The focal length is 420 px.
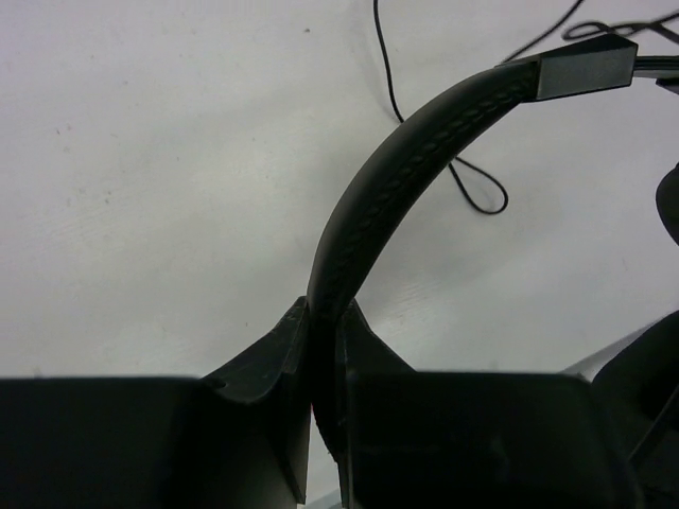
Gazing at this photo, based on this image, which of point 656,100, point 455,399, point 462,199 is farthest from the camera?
point 656,100

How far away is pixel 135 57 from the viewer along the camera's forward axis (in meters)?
0.306

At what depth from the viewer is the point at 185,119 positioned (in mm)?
316

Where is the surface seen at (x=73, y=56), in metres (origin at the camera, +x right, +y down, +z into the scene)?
(-0.195, -0.148, 0.297)

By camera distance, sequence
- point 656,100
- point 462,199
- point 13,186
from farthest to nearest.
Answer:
1. point 656,100
2. point 462,199
3. point 13,186

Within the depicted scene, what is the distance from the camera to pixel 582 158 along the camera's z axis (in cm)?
39.8

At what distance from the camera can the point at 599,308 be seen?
0.407m

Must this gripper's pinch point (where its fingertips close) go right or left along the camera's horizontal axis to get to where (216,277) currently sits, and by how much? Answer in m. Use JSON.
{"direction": "left", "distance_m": 0.092}

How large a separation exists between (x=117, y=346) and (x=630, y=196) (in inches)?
19.20

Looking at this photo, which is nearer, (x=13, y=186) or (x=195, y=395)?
(x=195, y=395)

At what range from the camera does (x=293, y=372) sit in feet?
0.276

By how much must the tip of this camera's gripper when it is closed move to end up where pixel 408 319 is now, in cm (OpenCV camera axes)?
(6.4, 3.5, 21.2)

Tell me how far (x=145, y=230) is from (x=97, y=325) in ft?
0.258

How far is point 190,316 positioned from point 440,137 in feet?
0.907

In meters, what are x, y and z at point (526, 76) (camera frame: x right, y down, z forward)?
(0.042, -0.041, 0.093)

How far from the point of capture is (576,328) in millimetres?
402

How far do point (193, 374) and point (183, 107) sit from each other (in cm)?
20.7

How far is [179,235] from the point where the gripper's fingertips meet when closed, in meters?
0.208

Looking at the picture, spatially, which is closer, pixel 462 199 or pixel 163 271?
pixel 163 271

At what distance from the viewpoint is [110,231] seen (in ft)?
1.004

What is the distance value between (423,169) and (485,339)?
1.050 ft

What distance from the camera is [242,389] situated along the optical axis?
2.71 inches

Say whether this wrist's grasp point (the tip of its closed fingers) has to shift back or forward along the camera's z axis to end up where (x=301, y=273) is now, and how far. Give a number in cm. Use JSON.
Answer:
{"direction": "forward", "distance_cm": 18.9}

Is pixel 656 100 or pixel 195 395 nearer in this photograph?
pixel 195 395

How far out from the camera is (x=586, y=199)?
1.313 ft

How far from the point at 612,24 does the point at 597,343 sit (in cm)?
31.3

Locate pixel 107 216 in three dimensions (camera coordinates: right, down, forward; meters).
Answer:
(-0.174, -0.032, 0.305)
